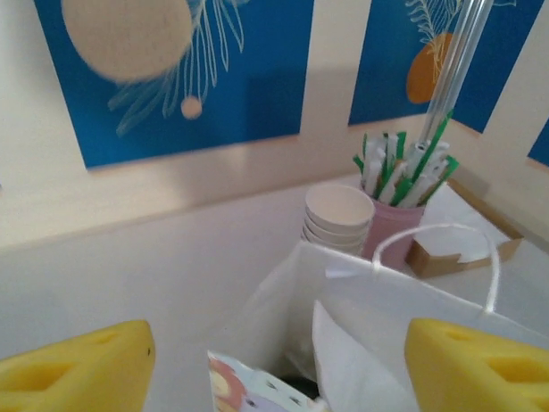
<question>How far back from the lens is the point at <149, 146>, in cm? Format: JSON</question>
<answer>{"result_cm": 62}</answer>
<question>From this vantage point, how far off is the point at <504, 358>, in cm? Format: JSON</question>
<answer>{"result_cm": 7}</answer>
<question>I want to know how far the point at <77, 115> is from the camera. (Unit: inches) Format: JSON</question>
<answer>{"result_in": 21}</answer>
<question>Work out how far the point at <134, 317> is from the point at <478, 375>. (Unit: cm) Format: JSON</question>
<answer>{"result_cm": 53}</answer>
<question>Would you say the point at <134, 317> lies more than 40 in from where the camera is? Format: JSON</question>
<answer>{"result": false}</answer>
